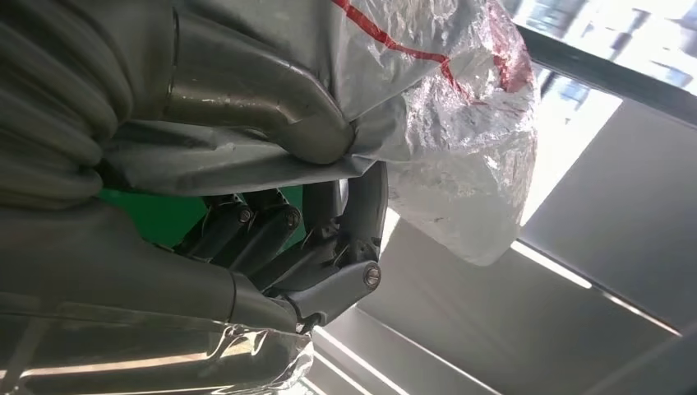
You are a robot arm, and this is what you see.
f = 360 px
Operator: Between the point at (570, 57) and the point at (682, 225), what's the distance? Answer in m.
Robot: 1.197 m
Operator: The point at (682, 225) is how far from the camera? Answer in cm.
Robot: 206.3 cm
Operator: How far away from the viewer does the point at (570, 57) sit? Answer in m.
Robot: 2.170 m
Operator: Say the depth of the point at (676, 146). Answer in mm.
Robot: 1986 mm
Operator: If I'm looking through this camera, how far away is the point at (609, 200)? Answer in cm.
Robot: 224.2 cm
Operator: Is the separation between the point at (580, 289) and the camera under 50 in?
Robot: No
